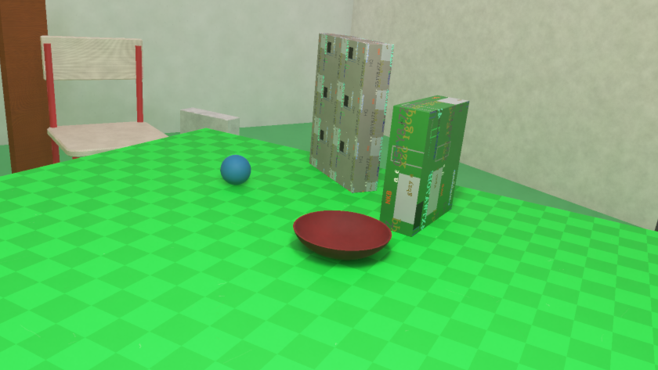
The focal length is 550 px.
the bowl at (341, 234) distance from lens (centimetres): 84.5
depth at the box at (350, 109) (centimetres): 102.6
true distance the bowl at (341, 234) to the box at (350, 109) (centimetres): 28.3
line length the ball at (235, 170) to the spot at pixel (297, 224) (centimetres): 24.6
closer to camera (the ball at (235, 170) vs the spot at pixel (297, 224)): spot at pixel (297, 224)
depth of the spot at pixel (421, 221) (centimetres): 89.1
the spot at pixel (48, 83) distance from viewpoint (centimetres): 236.4
